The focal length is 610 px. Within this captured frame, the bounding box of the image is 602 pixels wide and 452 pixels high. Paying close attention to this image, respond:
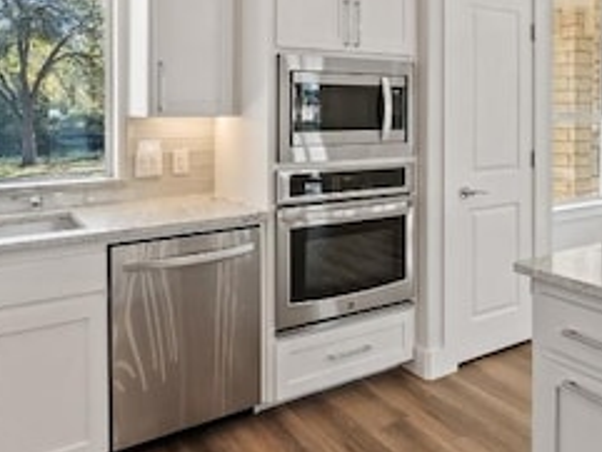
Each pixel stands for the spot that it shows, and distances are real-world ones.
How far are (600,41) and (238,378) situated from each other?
4.38 meters

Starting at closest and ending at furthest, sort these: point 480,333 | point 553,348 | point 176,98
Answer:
point 553,348 → point 176,98 → point 480,333

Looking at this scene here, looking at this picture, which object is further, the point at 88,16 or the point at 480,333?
the point at 480,333

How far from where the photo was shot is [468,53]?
320 centimetres

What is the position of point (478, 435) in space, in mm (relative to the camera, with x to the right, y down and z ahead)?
(779, 866, 2809)

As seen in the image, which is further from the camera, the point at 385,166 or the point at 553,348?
the point at 385,166

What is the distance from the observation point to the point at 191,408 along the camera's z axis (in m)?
2.79

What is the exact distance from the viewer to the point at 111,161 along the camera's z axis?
122 inches

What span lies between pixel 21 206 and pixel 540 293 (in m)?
2.25

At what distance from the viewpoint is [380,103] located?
3.04 metres

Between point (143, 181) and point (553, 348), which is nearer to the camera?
point (553, 348)

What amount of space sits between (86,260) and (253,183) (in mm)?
841

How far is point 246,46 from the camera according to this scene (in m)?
2.92

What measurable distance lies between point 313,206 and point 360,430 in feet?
3.28

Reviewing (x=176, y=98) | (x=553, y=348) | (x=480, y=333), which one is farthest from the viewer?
(x=480, y=333)

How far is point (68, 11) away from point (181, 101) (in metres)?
0.73

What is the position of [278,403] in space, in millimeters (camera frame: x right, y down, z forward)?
(-86, 781, 3068)

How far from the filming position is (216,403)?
112 inches

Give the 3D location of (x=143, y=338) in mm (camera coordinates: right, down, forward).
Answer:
(-611, 412, 2615)

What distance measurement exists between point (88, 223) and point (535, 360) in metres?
1.81

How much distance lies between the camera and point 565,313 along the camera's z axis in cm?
170

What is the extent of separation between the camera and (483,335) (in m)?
3.56

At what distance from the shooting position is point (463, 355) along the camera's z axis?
3.48 metres
